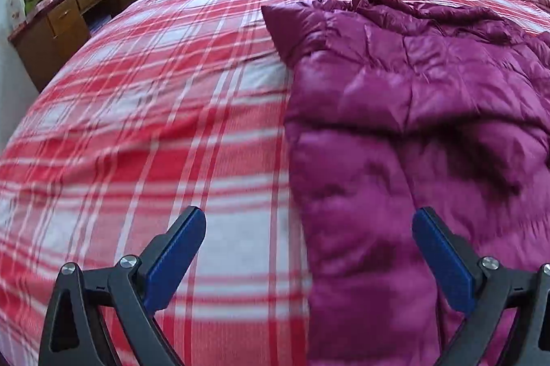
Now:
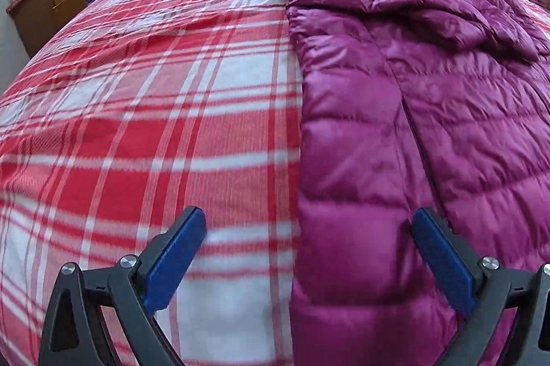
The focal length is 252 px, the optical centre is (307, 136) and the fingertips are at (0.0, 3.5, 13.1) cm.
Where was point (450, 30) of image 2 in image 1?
[513, 167]
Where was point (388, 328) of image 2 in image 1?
out of view
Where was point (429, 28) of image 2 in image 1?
[486, 158]
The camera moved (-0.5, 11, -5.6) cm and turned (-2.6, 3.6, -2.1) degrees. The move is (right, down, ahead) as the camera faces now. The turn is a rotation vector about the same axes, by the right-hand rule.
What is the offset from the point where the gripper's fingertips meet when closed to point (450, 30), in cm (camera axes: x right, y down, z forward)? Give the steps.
In image 1: (513, 167)
Lens distortion: too large to triangulate
Depth ~ 17.9 cm
Right of the camera ~ 12.5 cm
Down from the camera ~ -9.3 cm
Offset = (right, down, depth) - fingertips = (12.5, -9.3, 17.9) - (0.0, 3.5, 13.1) = (12.5, -12.8, 4.8) cm
Is that point where the fingertips would close? no
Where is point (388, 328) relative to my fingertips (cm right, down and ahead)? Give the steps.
In image 1: out of view, so can't triangulate
Depth ~ 7.6 cm
Right of the camera ~ 3.3 cm
Down from the camera ~ 7.9 cm
Offset = (right, down, depth) - fingertips = (3.3, 7.9, 7.6) - (0.0, 3.5, 13.1) = (3.3, 4.4, -5.5) cm
Is that point where the fingertips would close? no
